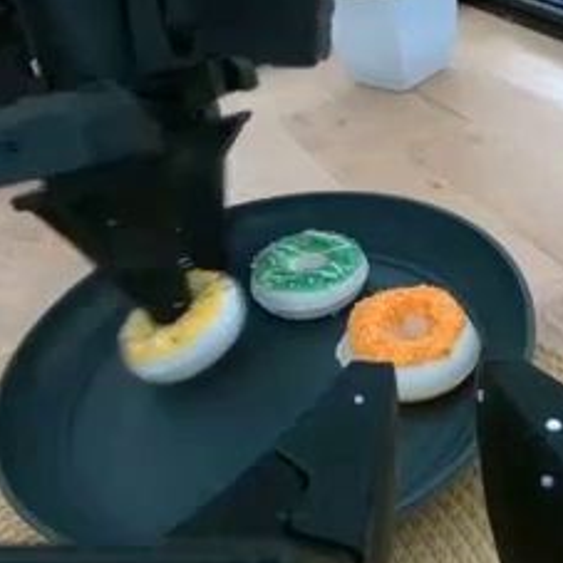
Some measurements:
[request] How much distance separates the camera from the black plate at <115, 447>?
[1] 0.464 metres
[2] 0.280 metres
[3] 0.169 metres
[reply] 2
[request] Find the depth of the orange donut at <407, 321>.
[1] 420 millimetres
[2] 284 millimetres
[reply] 2
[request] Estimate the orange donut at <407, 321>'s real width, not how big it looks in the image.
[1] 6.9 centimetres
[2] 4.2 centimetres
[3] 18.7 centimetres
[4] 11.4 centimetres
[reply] 2
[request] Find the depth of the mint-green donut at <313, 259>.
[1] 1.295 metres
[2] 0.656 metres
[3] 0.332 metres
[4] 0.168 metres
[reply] 3
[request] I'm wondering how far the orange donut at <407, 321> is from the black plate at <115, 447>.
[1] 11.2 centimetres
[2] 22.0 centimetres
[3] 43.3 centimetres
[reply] 1
